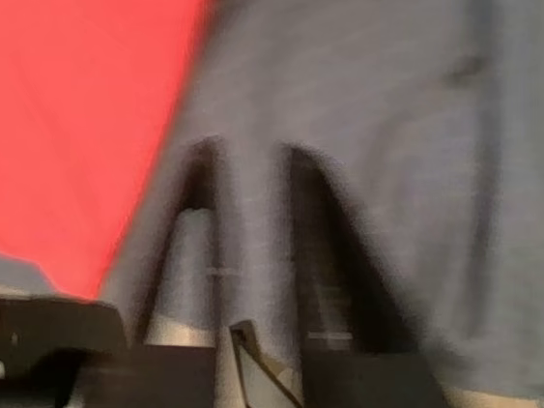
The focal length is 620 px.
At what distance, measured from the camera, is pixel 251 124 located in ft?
0.570

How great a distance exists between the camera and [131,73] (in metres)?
0.166

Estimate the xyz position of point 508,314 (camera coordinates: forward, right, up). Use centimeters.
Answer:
(19.7, 7.0, -3.3)

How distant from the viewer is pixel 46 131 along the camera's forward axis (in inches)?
6.83

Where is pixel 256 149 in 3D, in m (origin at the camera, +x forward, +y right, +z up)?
(0.176, -0.005, 0.016)

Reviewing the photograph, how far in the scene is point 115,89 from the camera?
0.168 m

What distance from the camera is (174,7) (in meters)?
0.160

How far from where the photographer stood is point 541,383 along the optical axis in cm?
22.6

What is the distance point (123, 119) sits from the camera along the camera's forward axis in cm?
17.0

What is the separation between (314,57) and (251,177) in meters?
0.038

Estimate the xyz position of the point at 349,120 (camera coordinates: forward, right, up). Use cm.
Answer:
(17.2, 2.1, 2.3)

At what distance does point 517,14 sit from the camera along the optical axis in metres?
0.160

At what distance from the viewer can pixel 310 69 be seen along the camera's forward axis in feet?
0.552

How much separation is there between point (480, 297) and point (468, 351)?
0.028 metres

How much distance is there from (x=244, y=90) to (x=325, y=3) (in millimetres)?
31

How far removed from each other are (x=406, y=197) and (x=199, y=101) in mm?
64

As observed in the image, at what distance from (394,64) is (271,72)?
3.2cm

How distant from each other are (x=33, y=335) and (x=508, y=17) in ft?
1.618
